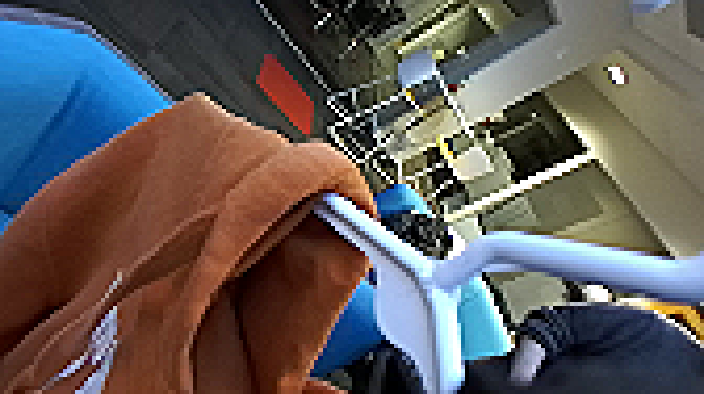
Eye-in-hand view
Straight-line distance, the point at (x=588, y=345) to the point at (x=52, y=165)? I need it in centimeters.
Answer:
112.0
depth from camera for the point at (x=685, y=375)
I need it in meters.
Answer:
0.754
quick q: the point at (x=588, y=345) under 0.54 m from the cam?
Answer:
no
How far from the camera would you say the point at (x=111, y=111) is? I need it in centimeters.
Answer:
58.9
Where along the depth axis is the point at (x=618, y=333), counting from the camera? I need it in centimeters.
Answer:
82.5
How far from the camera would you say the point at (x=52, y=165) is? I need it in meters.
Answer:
0.613
